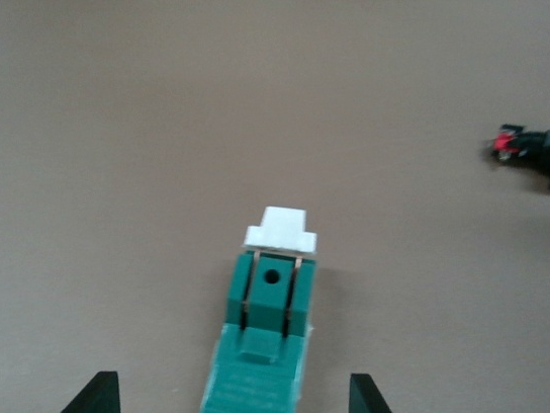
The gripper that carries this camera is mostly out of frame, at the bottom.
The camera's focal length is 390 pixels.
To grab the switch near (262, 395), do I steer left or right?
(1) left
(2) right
2
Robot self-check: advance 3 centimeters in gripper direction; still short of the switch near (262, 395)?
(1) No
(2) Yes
1
